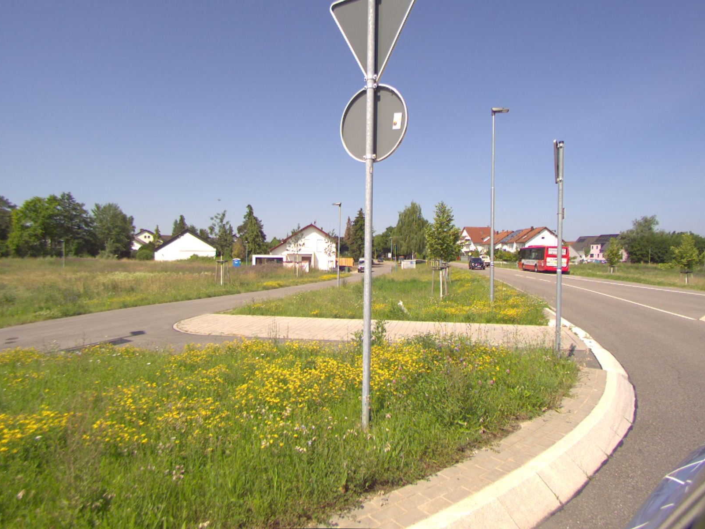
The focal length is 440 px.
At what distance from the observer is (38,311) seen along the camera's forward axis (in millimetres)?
12549

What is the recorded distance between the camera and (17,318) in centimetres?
1152

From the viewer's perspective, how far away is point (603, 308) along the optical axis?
1559 cm

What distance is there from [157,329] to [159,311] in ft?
11.9

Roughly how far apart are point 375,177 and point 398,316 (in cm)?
887

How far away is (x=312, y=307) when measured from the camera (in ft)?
48.0

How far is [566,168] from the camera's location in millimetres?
6255

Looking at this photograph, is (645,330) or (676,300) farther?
(676,300)

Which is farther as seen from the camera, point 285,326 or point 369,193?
point 285,326

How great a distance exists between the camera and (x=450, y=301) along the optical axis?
1424 centimetres

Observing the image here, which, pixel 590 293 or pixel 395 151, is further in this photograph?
pixel 590 293

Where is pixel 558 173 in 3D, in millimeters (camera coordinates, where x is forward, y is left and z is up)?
(6068, -2779, 1184)

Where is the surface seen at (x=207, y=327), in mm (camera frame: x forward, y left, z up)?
(10646, 3584, -1499)

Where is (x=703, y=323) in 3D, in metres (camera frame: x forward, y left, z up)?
(12.10, -9.24, -1.49)

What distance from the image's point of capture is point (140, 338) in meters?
9.29

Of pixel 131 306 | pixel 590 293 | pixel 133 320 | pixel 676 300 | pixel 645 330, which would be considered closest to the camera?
pixel 645 330

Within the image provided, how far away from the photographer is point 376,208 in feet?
11.5

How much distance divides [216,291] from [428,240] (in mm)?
10652

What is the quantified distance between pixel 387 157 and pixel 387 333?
6.66m

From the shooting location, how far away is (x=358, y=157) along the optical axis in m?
3.63

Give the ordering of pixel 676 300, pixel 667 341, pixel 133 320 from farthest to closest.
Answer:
pixel 676 300, pixel 133 320, pixel 667 341

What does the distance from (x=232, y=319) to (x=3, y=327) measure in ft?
18.7

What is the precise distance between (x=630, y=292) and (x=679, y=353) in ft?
54.2
